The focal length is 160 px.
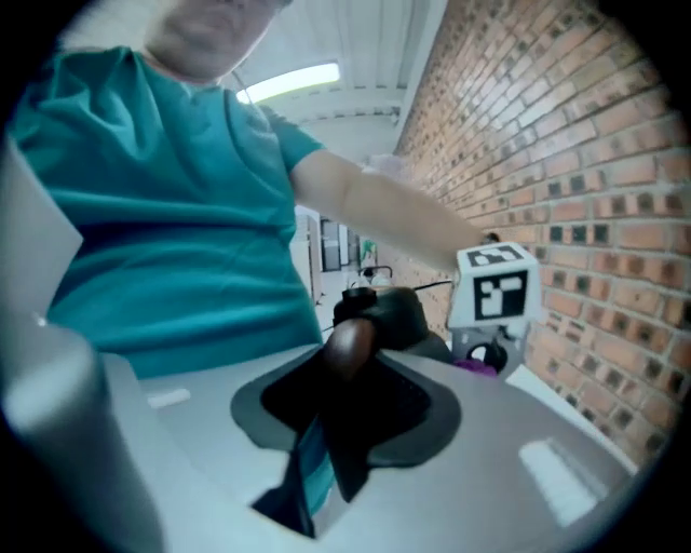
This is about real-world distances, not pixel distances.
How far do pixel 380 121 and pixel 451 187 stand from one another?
1.76m

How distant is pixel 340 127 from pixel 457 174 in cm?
191.3

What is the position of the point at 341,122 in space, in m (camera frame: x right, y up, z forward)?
(-0.110, 1.995, 1.729)

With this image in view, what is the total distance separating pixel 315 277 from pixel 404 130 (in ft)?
9.14

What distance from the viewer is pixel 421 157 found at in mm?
1117

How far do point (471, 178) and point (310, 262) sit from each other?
2.69 metres

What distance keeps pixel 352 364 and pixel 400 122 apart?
233.7 centimetres

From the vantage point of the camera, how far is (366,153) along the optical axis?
6.531 ft

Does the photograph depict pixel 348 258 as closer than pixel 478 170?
No

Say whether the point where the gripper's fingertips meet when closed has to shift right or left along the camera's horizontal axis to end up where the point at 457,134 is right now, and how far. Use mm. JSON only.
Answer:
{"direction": "right", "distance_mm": 565}

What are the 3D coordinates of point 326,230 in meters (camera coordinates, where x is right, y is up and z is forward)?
(-0.647, 1.146, 4.423)

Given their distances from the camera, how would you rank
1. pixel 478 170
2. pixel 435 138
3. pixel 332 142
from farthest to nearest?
pixel 332 142 > pixel 435 138 > pixel 478 170

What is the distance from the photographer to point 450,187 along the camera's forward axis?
787 mm

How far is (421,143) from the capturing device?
1059 millimetres

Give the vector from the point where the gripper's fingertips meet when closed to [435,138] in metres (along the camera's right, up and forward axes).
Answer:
(0.576, 0.938, 0.725)

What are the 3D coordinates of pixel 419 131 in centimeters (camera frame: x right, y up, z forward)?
(57.5, 116.6, 104.2)

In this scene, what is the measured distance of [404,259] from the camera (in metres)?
1.94

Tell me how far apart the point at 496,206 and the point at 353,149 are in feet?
7.03

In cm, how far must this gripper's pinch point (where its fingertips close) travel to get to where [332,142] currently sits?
259.5

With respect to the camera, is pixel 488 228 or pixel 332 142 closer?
pixel 488 228

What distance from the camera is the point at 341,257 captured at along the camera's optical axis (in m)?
4.60

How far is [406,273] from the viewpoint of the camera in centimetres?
187.4

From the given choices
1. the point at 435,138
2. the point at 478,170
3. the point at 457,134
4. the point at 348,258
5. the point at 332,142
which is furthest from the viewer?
the point at 348,258

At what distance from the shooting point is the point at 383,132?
176.1 cm

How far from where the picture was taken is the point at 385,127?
172.1 cm

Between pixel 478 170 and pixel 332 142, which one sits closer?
pixel 478 170
